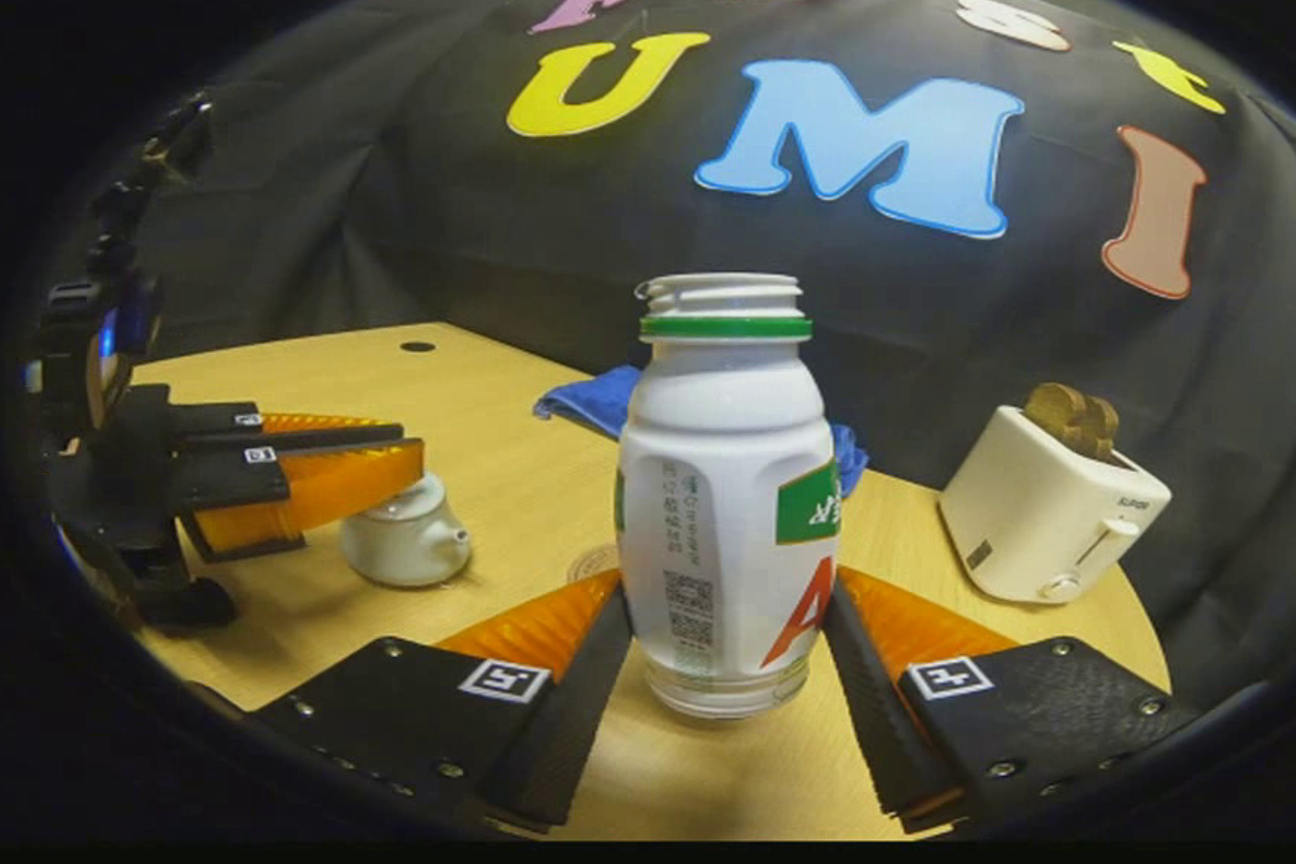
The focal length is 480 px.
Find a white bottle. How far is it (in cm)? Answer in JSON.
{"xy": [725, 445], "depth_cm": 9.8}
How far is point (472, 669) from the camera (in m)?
0.07
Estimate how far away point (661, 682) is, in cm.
13.0
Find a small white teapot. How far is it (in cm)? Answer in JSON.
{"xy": [404, 537], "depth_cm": 18.8}
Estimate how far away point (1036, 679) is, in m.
0.06
